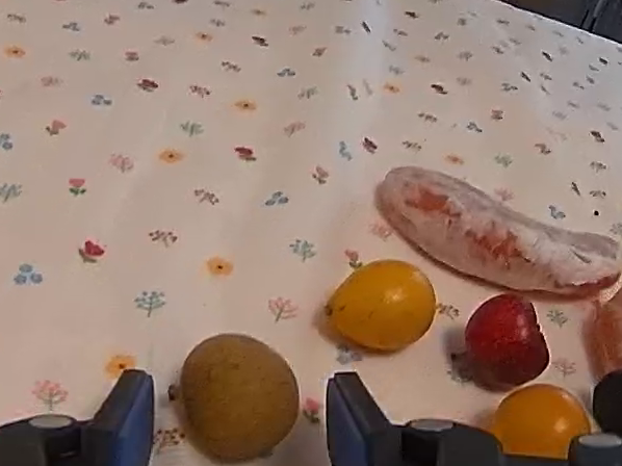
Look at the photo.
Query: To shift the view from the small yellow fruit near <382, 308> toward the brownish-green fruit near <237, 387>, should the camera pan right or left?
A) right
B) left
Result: B
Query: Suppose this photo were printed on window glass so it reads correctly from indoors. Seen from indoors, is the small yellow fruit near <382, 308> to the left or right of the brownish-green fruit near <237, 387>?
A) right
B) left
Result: A
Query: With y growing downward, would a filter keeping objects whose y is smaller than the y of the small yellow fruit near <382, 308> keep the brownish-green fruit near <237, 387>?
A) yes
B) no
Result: B
